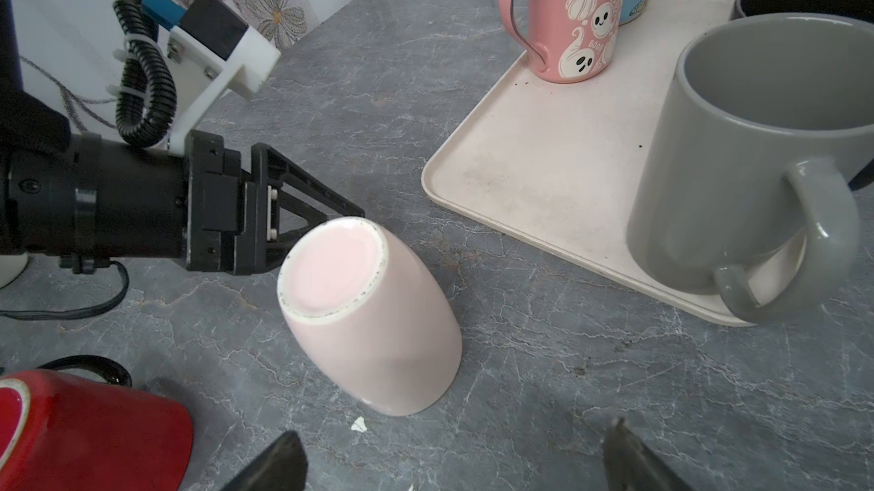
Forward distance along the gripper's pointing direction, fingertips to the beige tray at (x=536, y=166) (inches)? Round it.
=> 9 in
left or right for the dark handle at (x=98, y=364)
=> left
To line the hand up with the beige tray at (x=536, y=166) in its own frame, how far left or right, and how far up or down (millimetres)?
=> 77 mm right, 25 mm up
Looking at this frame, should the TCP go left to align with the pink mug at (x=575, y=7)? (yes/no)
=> no
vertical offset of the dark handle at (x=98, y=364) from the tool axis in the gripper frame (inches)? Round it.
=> 3 in down
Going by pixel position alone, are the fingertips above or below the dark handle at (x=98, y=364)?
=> below
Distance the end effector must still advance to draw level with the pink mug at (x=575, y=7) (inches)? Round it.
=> 11 in
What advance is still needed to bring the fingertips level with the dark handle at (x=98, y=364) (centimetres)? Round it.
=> 13 cm
